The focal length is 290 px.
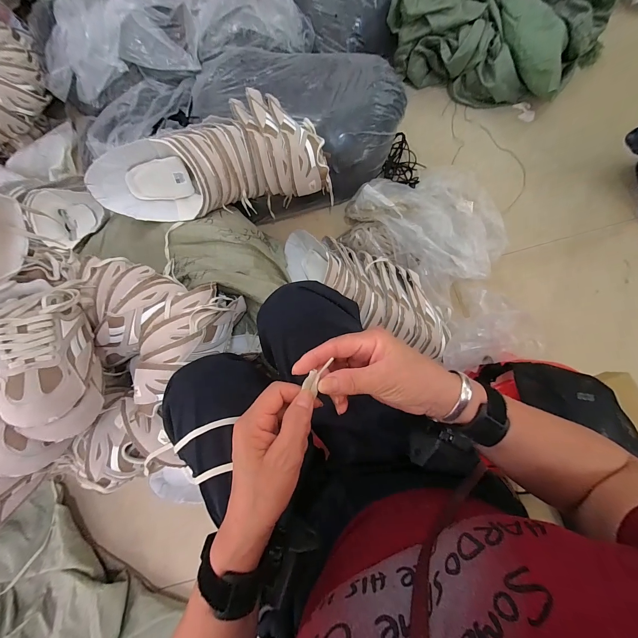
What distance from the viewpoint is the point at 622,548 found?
16.0 centimetres

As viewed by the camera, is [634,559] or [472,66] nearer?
[634,559]

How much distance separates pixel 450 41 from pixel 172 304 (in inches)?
39.33

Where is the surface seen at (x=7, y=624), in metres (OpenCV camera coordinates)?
(-0.685, 0.672, 0.638)

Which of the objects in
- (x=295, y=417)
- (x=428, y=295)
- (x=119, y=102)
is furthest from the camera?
(x=119, y=102)

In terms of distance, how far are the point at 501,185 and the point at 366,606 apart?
3.344 feet

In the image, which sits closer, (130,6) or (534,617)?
(534,617)

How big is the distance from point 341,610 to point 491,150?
1.10 meters

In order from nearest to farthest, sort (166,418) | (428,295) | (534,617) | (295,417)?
1. (534,617)
2. (295,417)
3. (166,418)
4. (428,295)

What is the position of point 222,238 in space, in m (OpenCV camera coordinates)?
(-0.207, -0.174, 0.622)

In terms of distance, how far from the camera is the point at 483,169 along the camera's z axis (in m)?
0.86

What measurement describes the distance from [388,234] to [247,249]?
0.37 metres

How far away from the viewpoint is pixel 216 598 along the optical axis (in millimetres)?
219

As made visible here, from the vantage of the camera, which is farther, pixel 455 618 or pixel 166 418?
pixel 166 418

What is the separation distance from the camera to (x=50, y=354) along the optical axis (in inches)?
16.97

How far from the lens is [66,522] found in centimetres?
68.9

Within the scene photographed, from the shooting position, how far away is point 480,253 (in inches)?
29.41

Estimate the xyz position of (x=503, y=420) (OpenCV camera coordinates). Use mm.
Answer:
(167, 92, 263)

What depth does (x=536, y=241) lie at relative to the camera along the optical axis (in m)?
0.82

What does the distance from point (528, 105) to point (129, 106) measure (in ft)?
3.86

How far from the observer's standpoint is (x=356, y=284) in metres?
0.68

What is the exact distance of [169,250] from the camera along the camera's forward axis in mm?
641

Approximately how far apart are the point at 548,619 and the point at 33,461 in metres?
0.60
